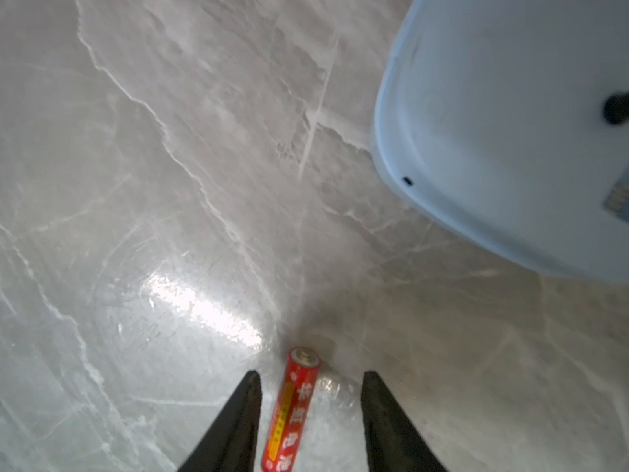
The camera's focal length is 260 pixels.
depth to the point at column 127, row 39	0.102 m.
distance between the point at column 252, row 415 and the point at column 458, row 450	0.092 m.
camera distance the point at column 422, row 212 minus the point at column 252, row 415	0.021 m.
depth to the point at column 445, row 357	0.110 m.
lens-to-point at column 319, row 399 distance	0.114 m.
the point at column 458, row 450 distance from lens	0.115 m.
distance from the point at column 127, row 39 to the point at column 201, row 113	0.039 m.
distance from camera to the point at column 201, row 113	0.104 m.
